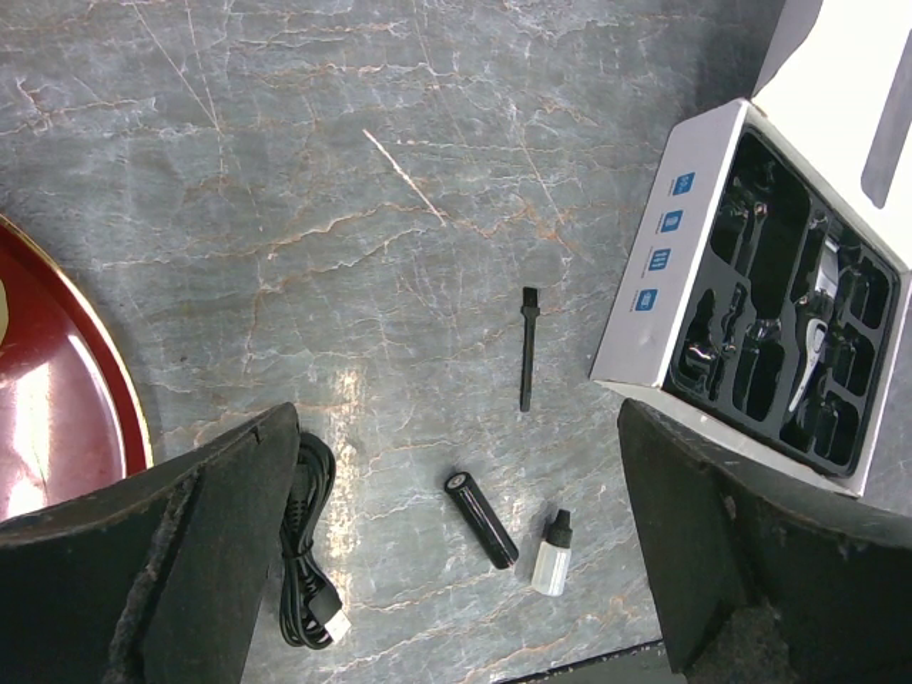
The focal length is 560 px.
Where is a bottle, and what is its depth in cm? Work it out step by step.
Position in the image: (552, 563)
Edges: (545, 595), (563, 510)
Span in the image = sqrt((563 - 545)^2 + (595 - 510)^2) = 87 px
Actual span ≈ 5.6 cm
Distance = focal length * actual span / span in the image = 560 * 5.6 / 87 = 36.0 cm
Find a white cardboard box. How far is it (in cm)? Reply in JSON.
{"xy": [831, 100], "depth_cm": 40.8}
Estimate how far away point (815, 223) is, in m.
0.436
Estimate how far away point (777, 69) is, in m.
0.361
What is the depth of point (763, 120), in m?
0.379
